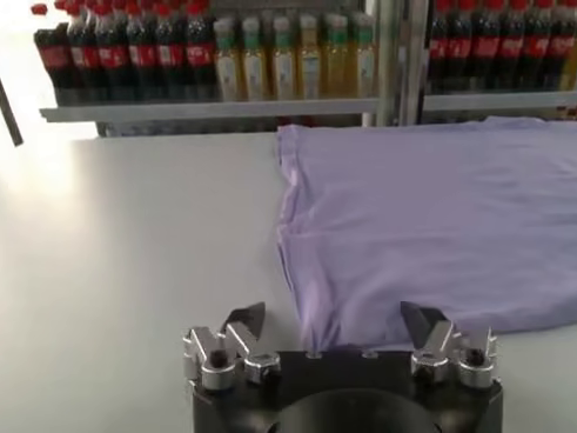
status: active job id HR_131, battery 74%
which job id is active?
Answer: HR_131
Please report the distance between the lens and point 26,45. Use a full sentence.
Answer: The estimated depth of point 26,45 from the camera is 60.4 inches.
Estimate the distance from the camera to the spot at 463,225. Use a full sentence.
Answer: The spot at 463,225 appears at a camera distance of 12.5 inches.
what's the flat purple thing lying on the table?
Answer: a piece of cloth
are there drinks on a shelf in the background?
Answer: yes, several bottles
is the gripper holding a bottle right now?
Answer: no, it isn't
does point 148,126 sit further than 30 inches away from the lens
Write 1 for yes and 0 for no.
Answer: 1
